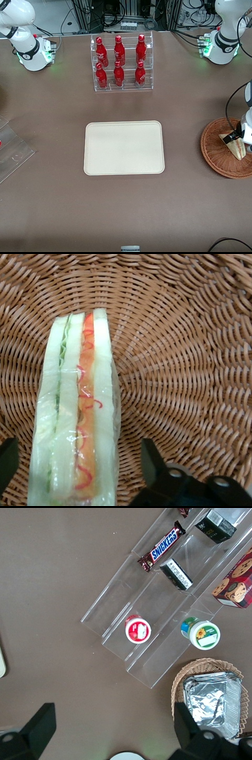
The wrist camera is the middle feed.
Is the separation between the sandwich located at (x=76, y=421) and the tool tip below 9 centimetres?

Yes

